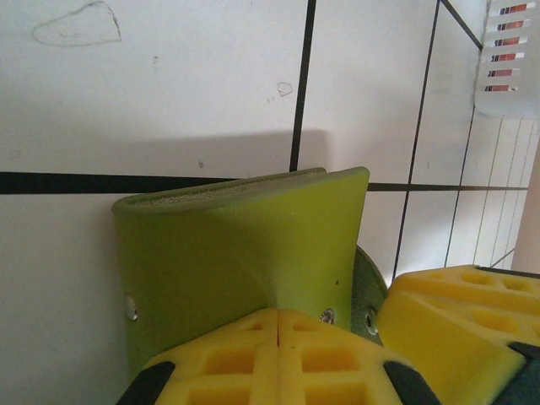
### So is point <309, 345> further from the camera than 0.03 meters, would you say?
yes

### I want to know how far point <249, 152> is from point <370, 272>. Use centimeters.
6.7 centimeters

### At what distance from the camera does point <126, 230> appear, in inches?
2.7 inches

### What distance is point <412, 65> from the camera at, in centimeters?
16.1 centimeters

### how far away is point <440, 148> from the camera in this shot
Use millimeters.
210 millimeters

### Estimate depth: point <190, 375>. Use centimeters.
6.0 centimeters

